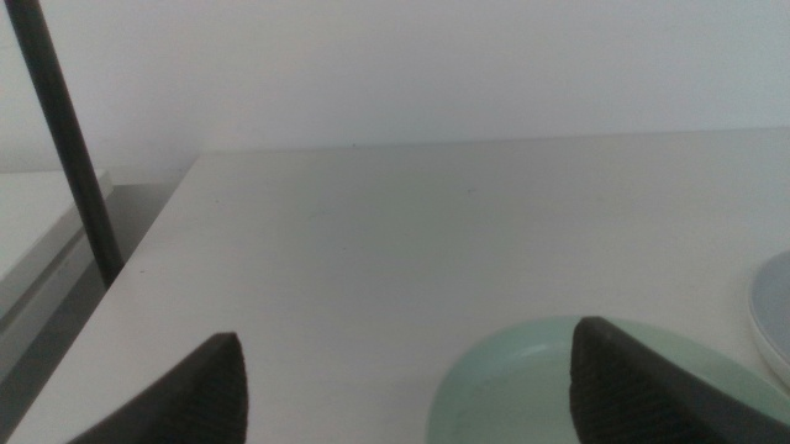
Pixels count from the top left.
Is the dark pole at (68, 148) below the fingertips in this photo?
no
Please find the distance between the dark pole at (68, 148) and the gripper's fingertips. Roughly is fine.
35cm
